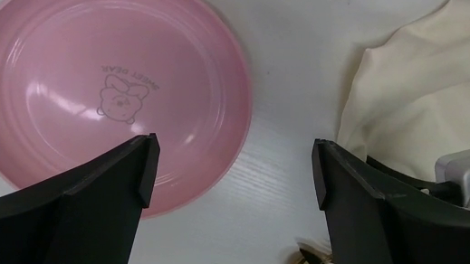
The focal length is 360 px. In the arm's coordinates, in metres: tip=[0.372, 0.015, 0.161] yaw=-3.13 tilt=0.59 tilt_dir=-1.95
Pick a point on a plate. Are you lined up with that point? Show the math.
Plate: pixel (93, 58)
Going straight down, the gripper lands at: (196, 67)
Gap right in the image ~ -0.075 m
Gap up in the image ~ 0.011 m
Image right, in the arm's axes = (cos(yaw), sin(yaw)) = (cos(-3.13), sin(-3.13)) = (-1.000, -0.012)
Image up, in the arm's axes = (-sin(yaw), cos(yaw)) = (0.012, -1.000)
Move = gap right * image right + gap up * image up = -0.075 * (-1.000, -0.012) + 0.011 * (0.012, -1.000) = (0.075, -0.010) m
New position = tip + move = (0.372, 0.015) + (0.075, -0.010) = (0.447, 0.005) m
Distance to move = sqrt(0.075**2 + (-0.010)**2) = 0.076 m
Lined up (within 0.02 m)? 0.076 >= 0.02, so no
